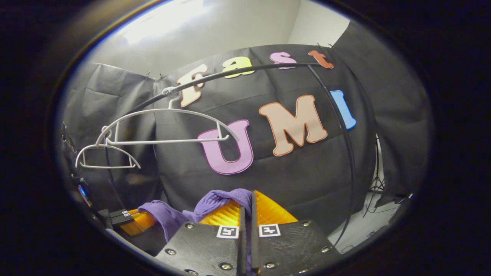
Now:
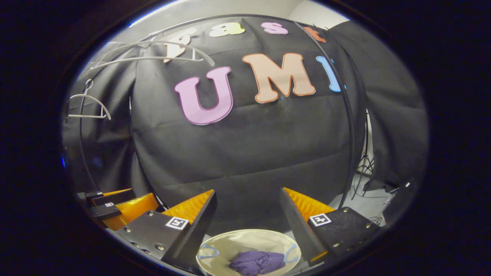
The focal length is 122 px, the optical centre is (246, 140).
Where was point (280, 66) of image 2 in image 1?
[294, 114]
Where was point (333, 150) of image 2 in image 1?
[343, 184]
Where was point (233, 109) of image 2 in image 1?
[253, 161]
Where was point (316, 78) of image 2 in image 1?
[327, 118]
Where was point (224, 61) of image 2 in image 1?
[242, 111]
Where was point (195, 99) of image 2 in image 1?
[219, 152]
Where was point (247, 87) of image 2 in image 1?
[265, 141]
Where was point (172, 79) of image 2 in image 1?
[193, 127]
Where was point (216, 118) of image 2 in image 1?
[240, 169]
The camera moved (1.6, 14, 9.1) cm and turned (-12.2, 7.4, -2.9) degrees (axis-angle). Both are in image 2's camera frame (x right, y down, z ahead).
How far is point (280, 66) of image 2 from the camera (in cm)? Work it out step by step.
In image 1: (294, 114)
Lens distortion: too large to triangulate
Depth by eye: about 47.8 cm
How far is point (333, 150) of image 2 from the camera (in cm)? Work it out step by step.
In image 1: (343, 184)
Lens distortion: too large to triangulate
Depth by eye: about 52.8 cm
